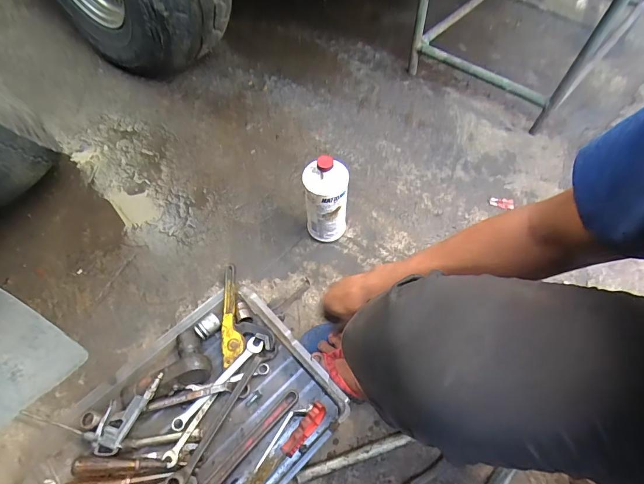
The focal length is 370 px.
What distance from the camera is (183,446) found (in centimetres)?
60.3

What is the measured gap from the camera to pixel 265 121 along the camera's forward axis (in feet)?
3.322

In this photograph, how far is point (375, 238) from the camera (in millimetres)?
835

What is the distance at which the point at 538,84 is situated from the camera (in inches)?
43.18

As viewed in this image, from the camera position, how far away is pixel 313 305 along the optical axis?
74.8 centimetres

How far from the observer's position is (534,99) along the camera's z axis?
0.939m

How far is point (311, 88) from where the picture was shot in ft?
3.567

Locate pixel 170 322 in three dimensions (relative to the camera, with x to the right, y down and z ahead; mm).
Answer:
(-300, 159, 728)

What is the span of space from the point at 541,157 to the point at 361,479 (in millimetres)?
851

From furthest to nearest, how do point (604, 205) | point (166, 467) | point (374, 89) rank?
1. point (374, 89)
2. point (166, 467)
3. point (604, 205)

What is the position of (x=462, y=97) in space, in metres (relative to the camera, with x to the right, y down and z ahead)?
(0.405, -0.416, 1.060)

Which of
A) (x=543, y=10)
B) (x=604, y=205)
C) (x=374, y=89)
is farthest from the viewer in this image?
(x=543, y=10)

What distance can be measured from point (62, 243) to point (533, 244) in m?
0.918

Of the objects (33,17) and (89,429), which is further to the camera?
(33,17)

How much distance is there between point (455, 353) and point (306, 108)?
37.63 inches

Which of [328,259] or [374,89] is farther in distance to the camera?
[374,89]

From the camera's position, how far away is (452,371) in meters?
0.207

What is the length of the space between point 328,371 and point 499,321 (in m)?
0.457

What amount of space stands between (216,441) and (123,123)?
2.759ft

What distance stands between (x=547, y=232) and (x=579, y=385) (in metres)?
0.210

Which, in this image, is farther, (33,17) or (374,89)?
(33,17)

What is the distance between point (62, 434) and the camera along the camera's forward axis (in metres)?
0.624

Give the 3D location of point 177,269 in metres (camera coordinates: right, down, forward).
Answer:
(-0.312, 0.060, 0.794)
